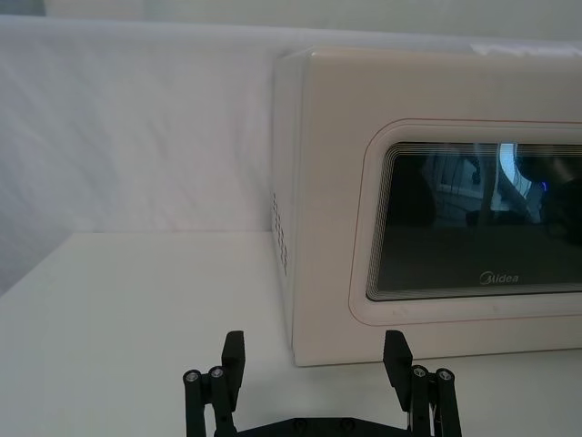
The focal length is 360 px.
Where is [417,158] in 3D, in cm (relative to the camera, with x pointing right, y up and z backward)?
(8.8, 4.3, -25.7)

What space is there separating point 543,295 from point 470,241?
0.104m

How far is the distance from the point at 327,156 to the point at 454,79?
0.095m

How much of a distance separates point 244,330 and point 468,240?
0.235 m

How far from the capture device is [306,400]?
0.306m

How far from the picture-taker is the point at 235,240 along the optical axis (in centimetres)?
55.2

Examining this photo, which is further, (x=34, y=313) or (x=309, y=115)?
(x=34, y=313)

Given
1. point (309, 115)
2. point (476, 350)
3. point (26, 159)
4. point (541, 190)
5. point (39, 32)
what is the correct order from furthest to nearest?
1. point (26, 159)
2. point (39, 32)
3. point (476, 350)
4. point (541, 190)
5. point (309, 115)

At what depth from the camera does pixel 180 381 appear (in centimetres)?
31.6

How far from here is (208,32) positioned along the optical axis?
46.0 centimetres

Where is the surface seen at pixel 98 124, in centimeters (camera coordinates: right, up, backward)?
(-26.9, 13.0, -49.3)

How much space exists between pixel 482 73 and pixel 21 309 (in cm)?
48.5

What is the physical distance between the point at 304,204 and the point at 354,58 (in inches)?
4.09

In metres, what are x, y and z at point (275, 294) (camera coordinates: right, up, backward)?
(-0.023, -0.092, -0.438)

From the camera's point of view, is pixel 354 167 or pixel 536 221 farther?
pixel 536 221

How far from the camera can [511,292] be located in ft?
1.065

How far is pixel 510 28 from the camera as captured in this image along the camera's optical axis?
62.7 cm

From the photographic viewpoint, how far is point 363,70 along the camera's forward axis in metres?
0.228

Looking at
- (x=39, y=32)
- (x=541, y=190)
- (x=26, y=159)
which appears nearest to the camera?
(x=541, y=190)

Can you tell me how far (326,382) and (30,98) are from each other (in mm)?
505

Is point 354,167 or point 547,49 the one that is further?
point 547,49

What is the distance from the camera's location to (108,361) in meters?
0.330

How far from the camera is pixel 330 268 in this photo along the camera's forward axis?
292 millimetres
